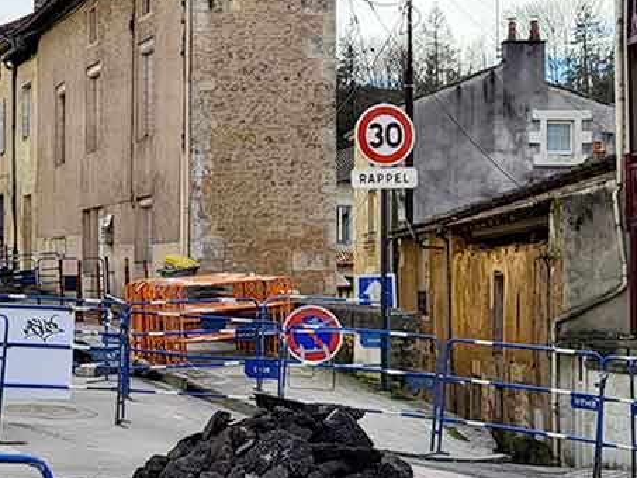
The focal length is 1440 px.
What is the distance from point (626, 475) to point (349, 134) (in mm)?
35284

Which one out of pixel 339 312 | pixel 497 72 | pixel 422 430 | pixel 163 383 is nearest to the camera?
pixel 422 430

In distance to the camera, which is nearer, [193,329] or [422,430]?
[422,430]

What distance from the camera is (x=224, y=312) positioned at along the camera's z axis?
22502 mm

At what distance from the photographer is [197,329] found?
2227 cm

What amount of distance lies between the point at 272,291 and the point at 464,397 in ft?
15.2

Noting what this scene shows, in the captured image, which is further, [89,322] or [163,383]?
[89,322]

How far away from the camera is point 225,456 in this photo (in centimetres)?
892

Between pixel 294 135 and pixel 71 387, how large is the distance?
13.9 meters

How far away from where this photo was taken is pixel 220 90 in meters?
27.5

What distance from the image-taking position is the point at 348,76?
5853 centimetres

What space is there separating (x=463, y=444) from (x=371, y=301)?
30.1 feet

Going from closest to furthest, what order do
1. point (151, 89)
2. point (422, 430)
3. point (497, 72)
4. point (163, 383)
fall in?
point (422, 430), point (163, 383), point (151, 89), point (497, 72)

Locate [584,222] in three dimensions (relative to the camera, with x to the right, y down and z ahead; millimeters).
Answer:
(4297, -260, 24063)

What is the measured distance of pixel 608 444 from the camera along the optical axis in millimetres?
13113

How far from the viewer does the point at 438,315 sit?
29.3 meters

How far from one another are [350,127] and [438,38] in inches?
421

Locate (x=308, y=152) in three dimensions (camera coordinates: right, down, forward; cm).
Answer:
(-20, -167, 2799)

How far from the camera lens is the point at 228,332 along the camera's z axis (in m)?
21.4

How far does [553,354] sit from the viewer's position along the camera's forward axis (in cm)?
2243

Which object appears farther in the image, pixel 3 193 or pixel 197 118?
pixel 3 193

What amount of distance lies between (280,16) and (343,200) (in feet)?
78.6

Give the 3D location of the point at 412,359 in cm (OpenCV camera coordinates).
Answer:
(163, 210, 2541)
